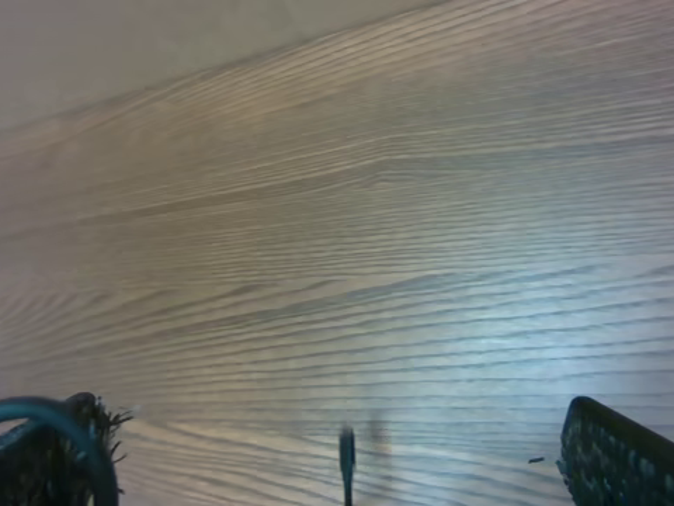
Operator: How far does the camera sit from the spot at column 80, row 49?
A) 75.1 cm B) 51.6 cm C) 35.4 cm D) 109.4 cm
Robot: B
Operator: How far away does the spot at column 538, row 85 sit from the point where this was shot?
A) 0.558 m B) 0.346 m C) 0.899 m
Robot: B
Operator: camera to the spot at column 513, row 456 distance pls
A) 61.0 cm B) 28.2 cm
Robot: B
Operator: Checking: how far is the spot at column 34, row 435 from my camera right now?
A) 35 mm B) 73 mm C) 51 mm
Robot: B
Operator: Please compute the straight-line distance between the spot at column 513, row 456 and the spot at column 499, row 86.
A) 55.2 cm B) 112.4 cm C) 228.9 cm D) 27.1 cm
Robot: D
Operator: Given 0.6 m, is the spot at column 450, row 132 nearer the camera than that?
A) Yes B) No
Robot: A
